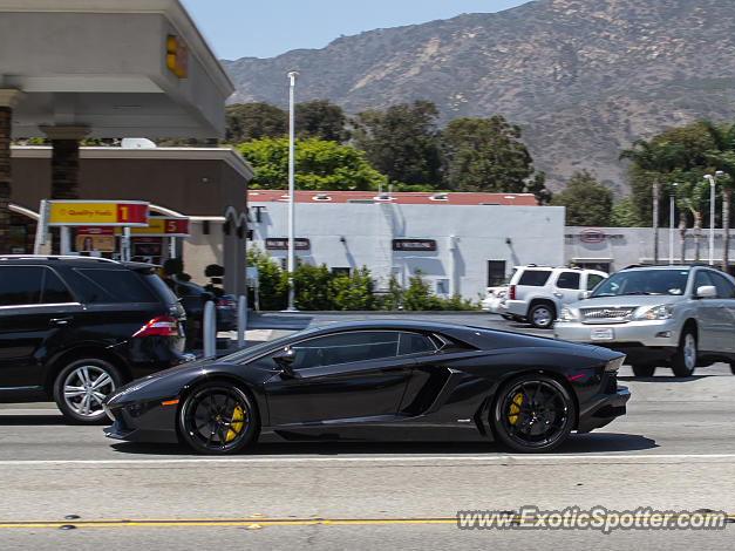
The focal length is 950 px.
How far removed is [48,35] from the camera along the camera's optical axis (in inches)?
592

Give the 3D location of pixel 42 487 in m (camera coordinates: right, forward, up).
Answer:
(-2.49, 7.28, -1.62)

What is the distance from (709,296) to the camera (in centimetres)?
1405

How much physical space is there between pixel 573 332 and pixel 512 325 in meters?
18.6

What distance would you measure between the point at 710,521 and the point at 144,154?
2626 centimetres

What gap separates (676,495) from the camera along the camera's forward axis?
696cm

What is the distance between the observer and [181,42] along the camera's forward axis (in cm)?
1609

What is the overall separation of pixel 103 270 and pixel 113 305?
447 mm

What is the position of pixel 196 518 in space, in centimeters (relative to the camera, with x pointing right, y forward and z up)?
(-113, 630, -161)

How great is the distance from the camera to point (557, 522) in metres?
6.21

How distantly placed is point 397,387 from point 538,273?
77.9 feet

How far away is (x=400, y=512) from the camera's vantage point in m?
6.44

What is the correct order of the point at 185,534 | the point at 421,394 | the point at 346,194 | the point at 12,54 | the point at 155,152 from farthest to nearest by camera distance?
the point at 346,194 → the point at 155,152 → the point at 12,54 → the point at 421,394 → the point at 185,534

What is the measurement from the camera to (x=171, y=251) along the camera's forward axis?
1007 inches

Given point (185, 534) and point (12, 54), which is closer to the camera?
point (185, 534)

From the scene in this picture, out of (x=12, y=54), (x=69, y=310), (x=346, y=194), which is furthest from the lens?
(x=346, y=194)

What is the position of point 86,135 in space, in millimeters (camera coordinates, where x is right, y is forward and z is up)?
(-6342, 21426, 3157)

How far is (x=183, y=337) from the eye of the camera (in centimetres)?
1101

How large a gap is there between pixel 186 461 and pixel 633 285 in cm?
894

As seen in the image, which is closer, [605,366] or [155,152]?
[605,366]

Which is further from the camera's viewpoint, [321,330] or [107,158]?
[107,158]

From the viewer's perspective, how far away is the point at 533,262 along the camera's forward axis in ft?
161

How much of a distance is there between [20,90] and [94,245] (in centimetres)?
293
